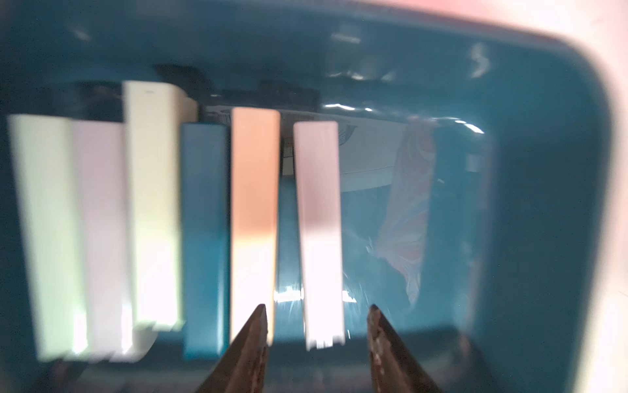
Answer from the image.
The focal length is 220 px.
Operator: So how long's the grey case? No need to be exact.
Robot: 14 cm
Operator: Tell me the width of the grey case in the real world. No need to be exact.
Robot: 3 cm
